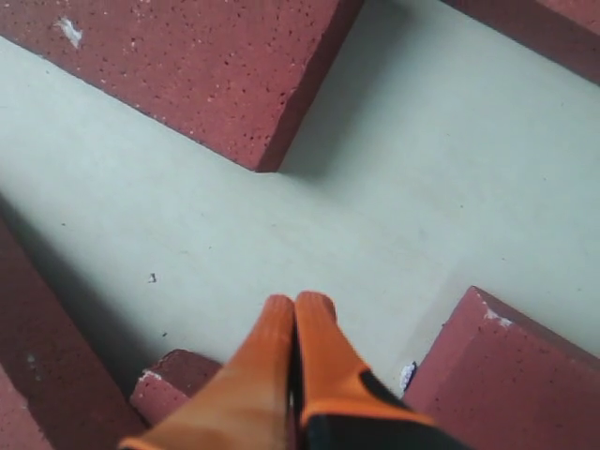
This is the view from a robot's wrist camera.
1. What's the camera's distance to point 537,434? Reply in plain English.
In this image, the depth of point 537,434 is roughly 0.208 m.
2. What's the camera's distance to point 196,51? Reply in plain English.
In this image, the depth of point 196,51 is roughly 0.224 m.
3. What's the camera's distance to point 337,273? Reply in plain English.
In this image, the depth of point 337,273 is roughly 0.269 m.
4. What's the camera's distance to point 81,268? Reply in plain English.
In this image, the depth of point 81,268 is roughly 0.303 m.
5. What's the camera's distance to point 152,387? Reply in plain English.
In this image, the depth of point 152,387 is roughly 0.243 m.
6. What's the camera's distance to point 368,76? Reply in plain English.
In this image, the depth of point 368,76 is roughly 0.259 m.
